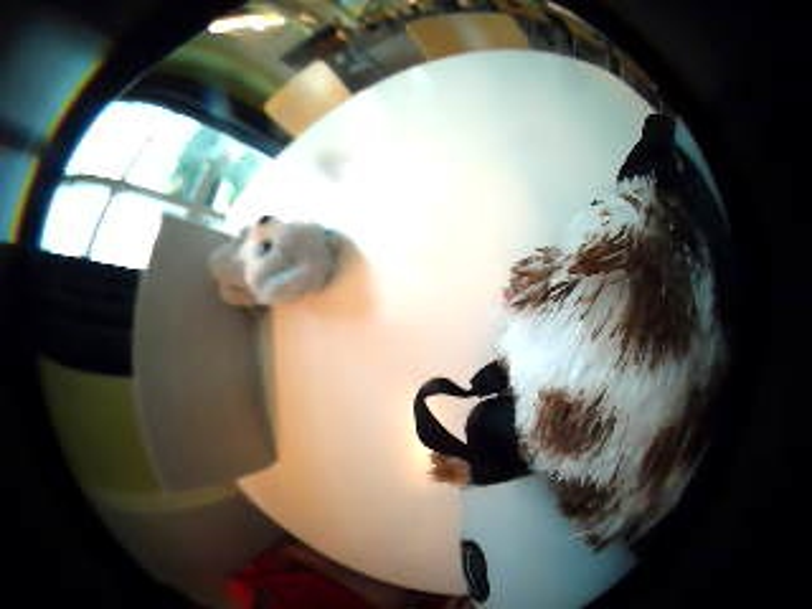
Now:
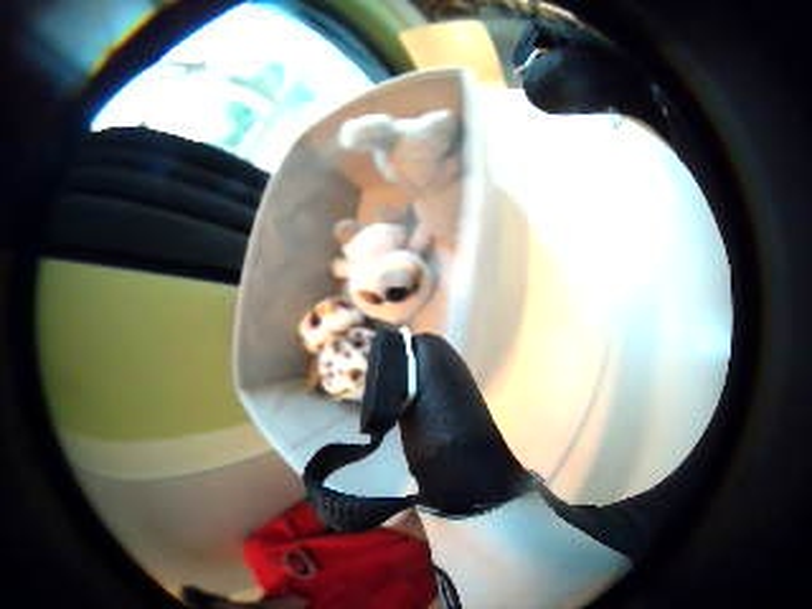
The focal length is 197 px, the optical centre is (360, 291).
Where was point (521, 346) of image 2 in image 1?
[273, 381]
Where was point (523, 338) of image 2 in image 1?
[273, 373]
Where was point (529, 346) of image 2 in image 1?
[276, 380]
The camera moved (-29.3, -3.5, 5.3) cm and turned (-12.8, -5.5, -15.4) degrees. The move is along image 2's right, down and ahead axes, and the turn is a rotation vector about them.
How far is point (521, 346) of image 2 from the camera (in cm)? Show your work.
Same point in image 1: (273, 381)
Lens distortion: too large to triangulate
Depth by eye ≈ 18.6 cm
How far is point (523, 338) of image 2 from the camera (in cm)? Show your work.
Same point in image 1: (273, 373)
Lens distortion: too large to triangulate
Depth by eye ≈ 18.6 cm
